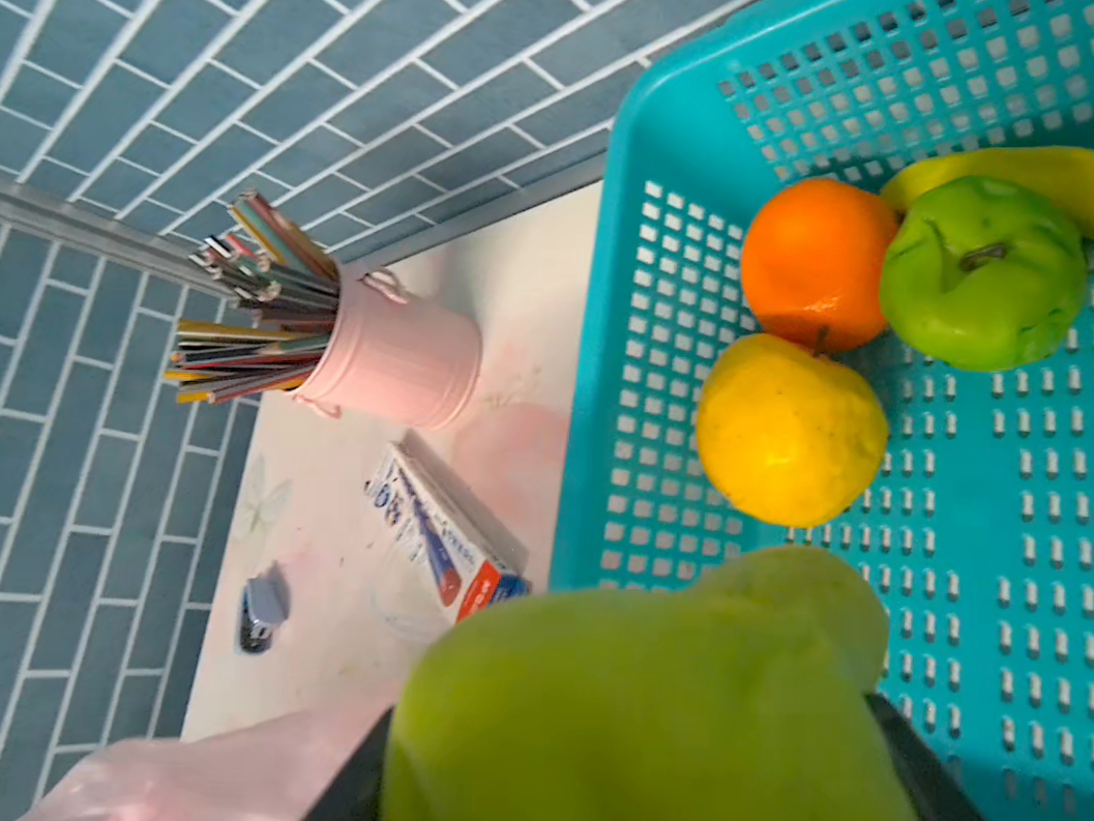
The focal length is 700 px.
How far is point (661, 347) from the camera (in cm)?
32.3
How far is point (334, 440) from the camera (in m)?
0.651
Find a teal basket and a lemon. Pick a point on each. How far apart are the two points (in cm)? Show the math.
Teal basket: at (589, 376), depth ~ 30.0 cm
Lemon: at (791, 428), depth ~ 26.5 cm
Offset across the image ~ 8.0 cm
Depth offset = 30.0 - 26.5 = 3.5 cm
Straight-line distance = sqrt(offset across the image**2 + depth offset**2) = sqrt(8.0**2 + 3.5**2) = 8.7 cm
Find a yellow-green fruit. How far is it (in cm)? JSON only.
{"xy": [638, 751], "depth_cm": 6.7}
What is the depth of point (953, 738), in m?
0.266
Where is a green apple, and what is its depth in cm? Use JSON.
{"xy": [982, 272], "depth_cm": 24.5}
